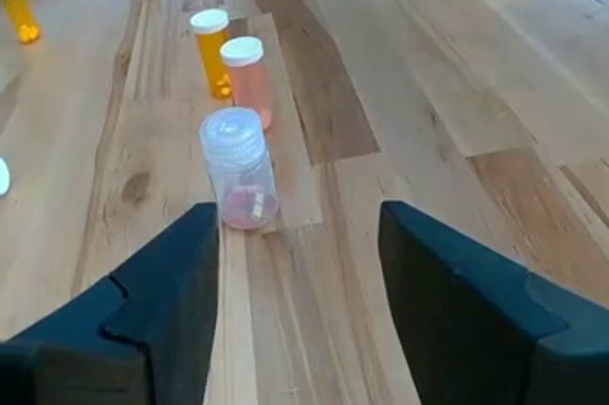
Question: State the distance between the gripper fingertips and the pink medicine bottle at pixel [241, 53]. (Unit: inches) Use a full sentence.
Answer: The pink medicine bottle at pixel [241, 53] is located 9.7 in from the end effector's fingertips.

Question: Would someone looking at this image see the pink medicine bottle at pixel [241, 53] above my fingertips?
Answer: Yes.

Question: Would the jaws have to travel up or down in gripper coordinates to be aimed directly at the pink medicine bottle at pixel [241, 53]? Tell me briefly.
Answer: Shift down.

